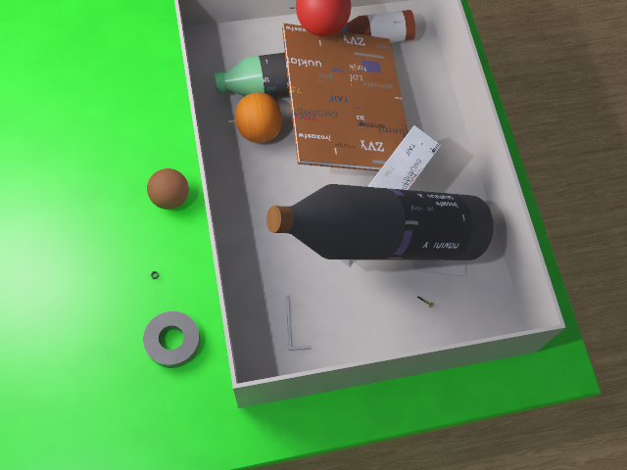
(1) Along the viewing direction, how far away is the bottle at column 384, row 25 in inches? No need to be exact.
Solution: About 47 inches.
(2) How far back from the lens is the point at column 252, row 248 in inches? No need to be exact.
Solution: About 43 inches.
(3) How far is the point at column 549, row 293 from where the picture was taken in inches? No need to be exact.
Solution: About 38 inches.
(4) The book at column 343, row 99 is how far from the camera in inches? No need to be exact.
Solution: About 43 inches.
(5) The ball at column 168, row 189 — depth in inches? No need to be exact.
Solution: About 42 inches.
